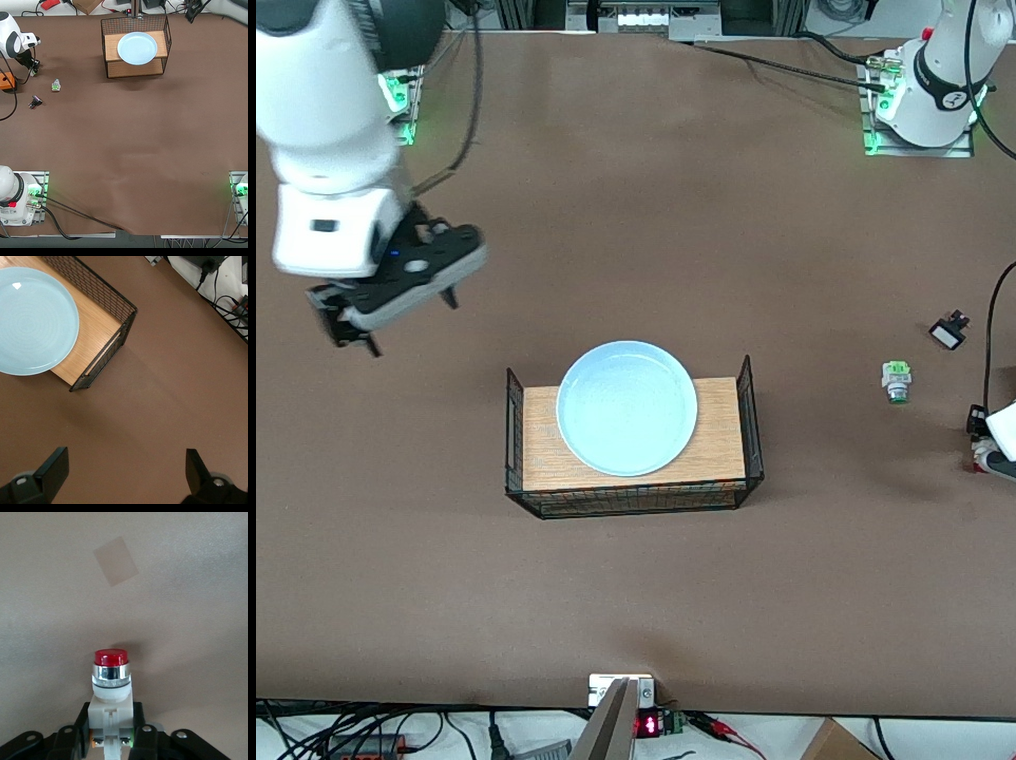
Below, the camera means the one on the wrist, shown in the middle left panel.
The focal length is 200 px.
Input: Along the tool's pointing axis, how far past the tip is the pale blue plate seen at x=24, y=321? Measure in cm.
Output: About 20.6 cm.
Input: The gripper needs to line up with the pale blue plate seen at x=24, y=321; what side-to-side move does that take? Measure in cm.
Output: 19.5 cm to the left.
